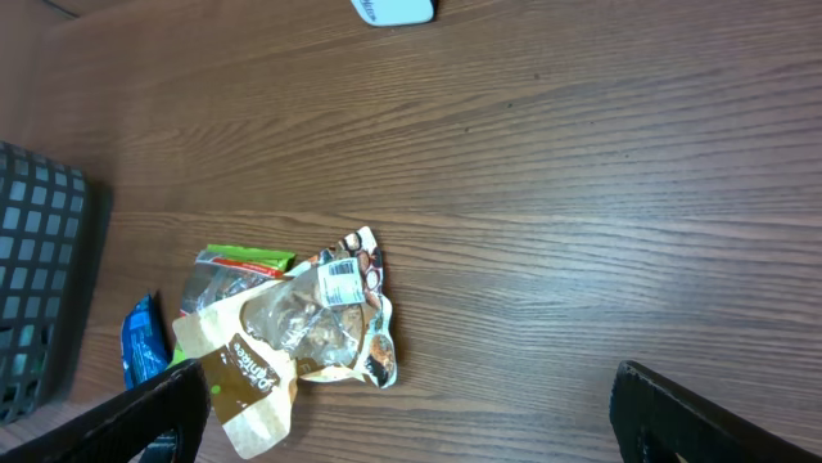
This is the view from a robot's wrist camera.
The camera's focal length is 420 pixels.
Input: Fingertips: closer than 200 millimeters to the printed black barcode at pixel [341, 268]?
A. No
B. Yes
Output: A
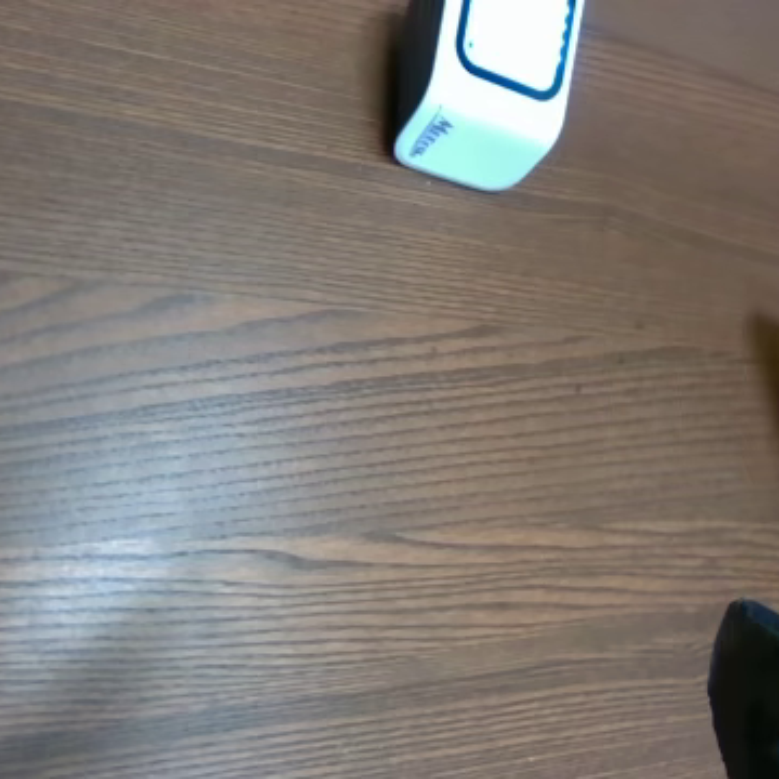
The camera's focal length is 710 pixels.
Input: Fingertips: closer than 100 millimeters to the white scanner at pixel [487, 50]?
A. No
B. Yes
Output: A
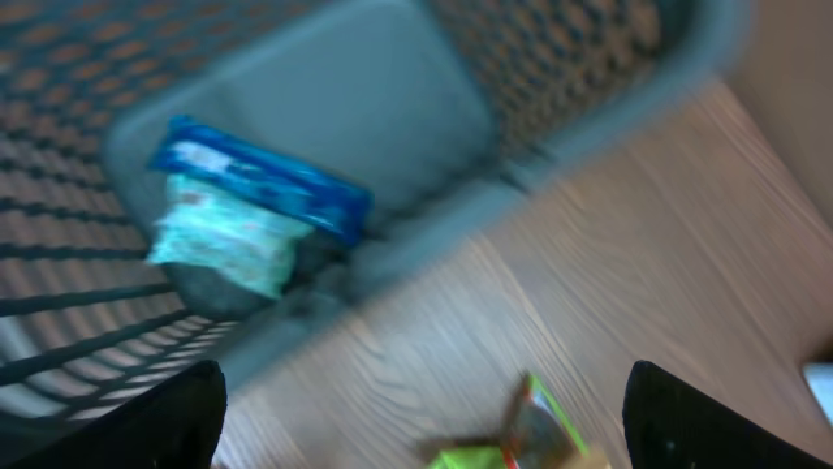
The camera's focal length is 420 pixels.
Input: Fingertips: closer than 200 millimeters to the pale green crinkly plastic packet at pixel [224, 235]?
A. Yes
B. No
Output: B
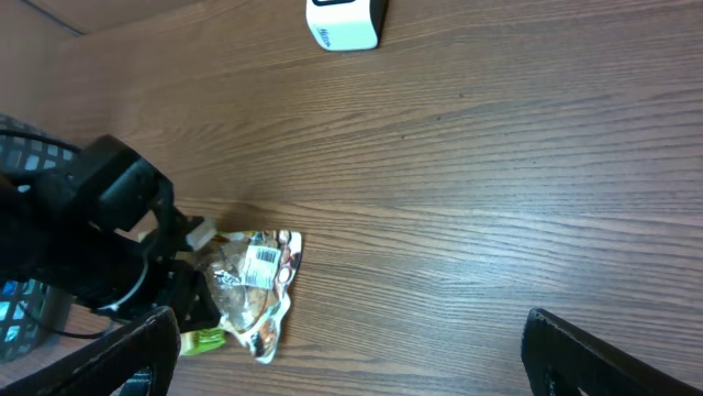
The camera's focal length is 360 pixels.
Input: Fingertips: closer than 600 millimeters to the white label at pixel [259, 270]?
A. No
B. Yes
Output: B
